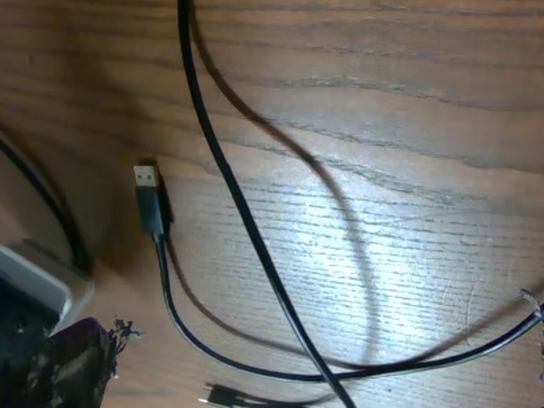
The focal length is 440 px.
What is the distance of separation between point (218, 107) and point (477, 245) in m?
0.141

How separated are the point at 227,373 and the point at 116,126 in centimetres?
17.7

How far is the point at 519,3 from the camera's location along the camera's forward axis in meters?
0.150

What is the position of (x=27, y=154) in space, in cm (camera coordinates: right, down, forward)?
(-14.4, -3.0, 27.3)

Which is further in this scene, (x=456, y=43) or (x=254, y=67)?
(x=254, y=67)

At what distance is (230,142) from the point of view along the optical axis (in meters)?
0.221

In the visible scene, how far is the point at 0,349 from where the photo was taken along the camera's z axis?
187 mm

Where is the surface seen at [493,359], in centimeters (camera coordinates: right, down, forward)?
(12.0, 8.4, 22.2)

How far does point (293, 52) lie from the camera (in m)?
0.189

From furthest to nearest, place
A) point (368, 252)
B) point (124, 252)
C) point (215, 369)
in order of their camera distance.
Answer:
1. point (215, 369)
2. point (124, 252)
3. point (368, 252)

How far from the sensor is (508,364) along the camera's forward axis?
0.722 feet

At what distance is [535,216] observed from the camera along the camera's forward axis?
18.2 centimetres

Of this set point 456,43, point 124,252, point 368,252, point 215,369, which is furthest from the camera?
point 215,369

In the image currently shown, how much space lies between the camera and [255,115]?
0.209 metres

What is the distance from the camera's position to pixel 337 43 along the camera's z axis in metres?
0.181

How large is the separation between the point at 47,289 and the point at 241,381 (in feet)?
0.507

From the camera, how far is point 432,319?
0.736 feet

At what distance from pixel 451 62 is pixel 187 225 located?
0.163 m

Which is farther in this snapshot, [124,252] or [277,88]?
[124,252]

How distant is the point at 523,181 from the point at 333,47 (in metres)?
0.100

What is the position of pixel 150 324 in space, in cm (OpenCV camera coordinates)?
(-8.2, 8.2, 30.6)

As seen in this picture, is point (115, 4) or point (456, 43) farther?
point (115, 4)

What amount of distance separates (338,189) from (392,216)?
0.029 metres
